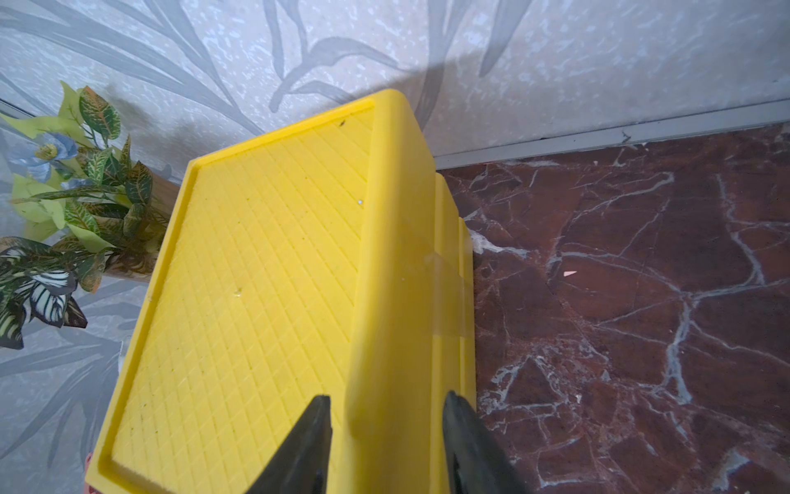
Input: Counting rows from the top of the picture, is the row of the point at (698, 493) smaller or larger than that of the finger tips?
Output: larger
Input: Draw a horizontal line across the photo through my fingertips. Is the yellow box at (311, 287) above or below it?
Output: above
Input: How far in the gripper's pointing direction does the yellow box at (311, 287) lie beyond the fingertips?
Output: approximately 5.5 cm
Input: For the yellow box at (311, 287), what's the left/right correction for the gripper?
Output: left by 3.9 cm
